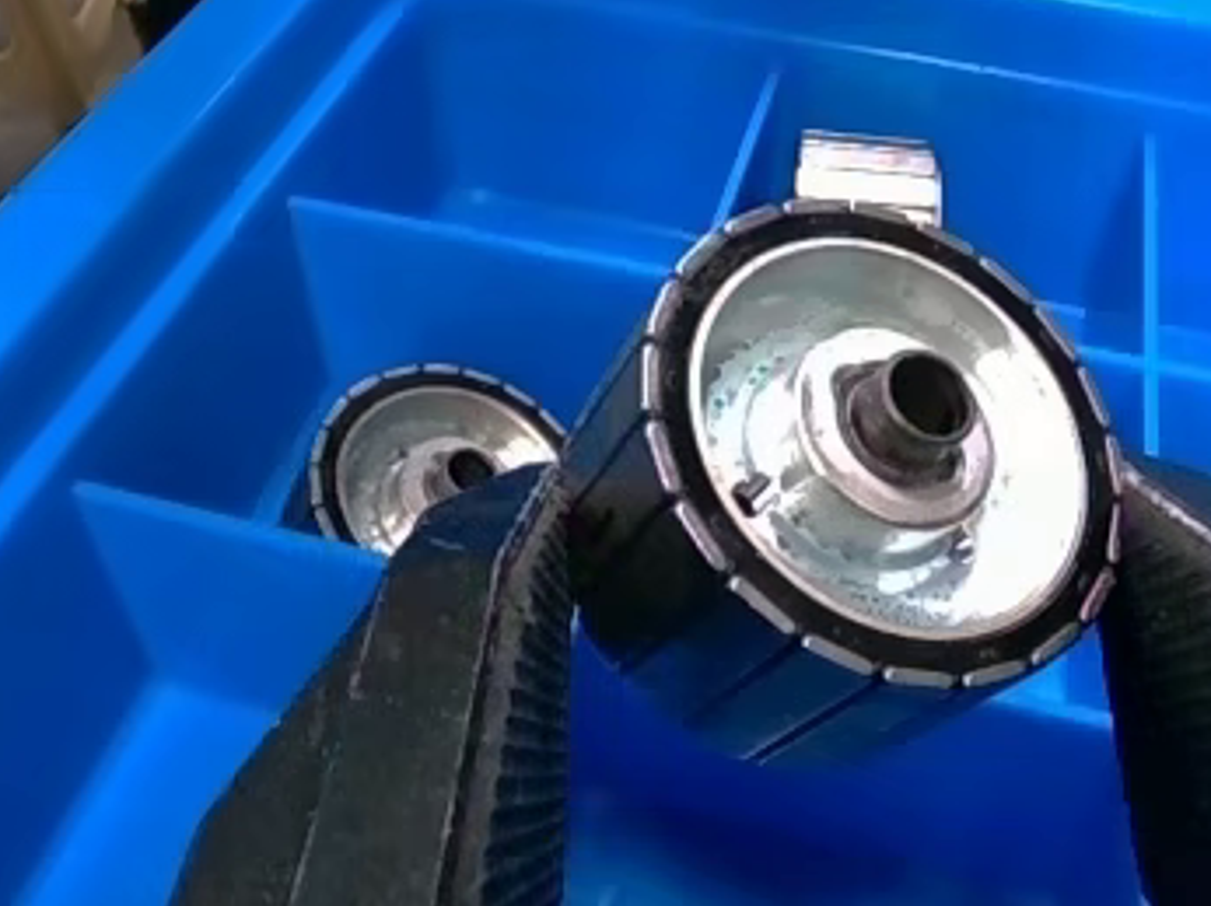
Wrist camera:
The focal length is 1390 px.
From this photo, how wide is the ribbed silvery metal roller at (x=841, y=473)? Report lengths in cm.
3.3 cm
